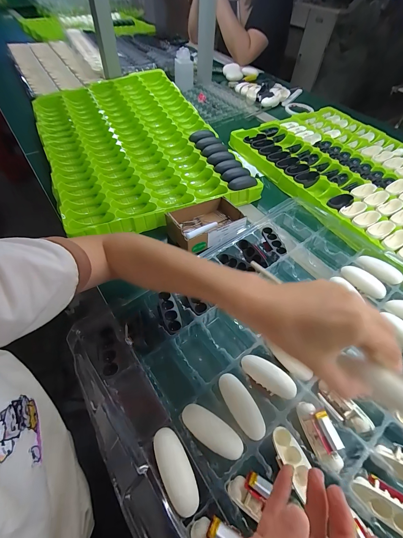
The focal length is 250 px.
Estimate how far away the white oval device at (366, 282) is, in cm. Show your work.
Edges: (342, 267), (384, 297)
Actual span ≈ 7.6 cm
Apparent span = √((384 − 342)² + (297 − 267)²) = 52 px
Distance = focal length × actual span / apparent span = 250 × 7.6 / 52 = 36.5 cm
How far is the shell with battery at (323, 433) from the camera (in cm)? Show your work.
Edges: (301, 401), (338, 473)
Actual span ≈ 8.3 cm
Apparent span = √((338 − 301)² + (473 − 401)²) = 81 px
Distance = focal length × actual span / apparent span = 250 × 8.3 / 81 = 25.6 cm
